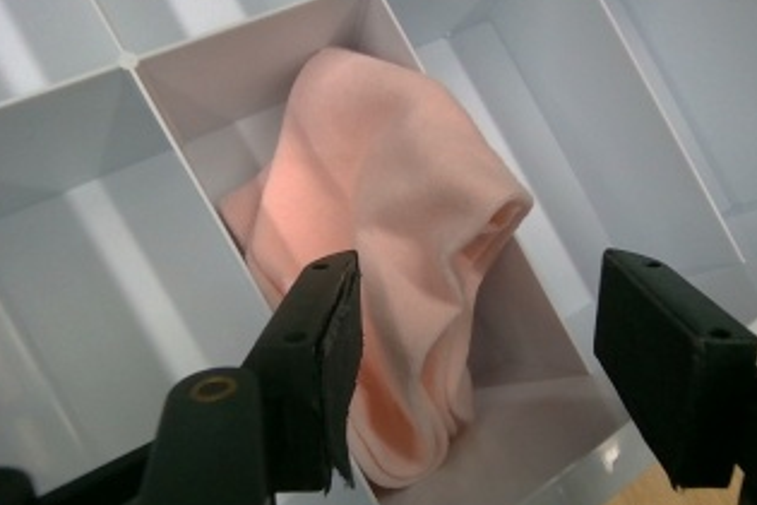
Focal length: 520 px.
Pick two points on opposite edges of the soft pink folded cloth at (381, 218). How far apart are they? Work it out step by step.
True size: about 9.4 cm
Endpoints: (301, 70), (470, 381)
Size in pixels = sqrt((470 - 301)^2 + (381 - 70)^2) = 354 px
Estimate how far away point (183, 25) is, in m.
0.165
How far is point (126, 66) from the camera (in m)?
0.111
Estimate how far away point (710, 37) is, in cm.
18.9
